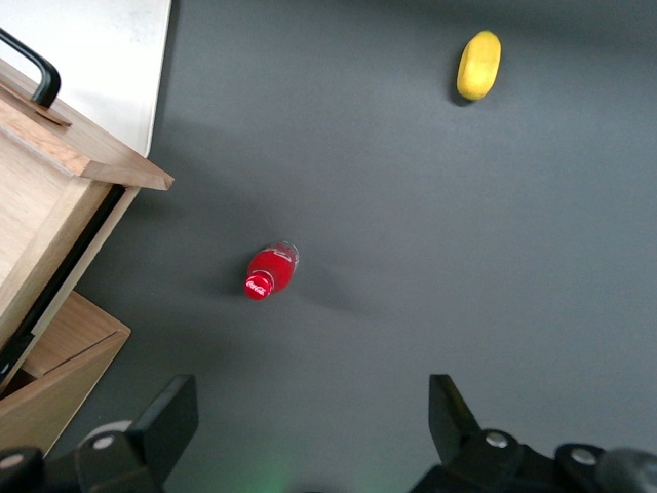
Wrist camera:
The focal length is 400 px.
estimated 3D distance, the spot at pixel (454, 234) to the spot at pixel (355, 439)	36 centimetres
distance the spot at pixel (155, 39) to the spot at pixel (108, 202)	35 centimetres
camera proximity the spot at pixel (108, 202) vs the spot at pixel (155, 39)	the spot at pixel (108, 202)
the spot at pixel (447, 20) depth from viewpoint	55 centimetres
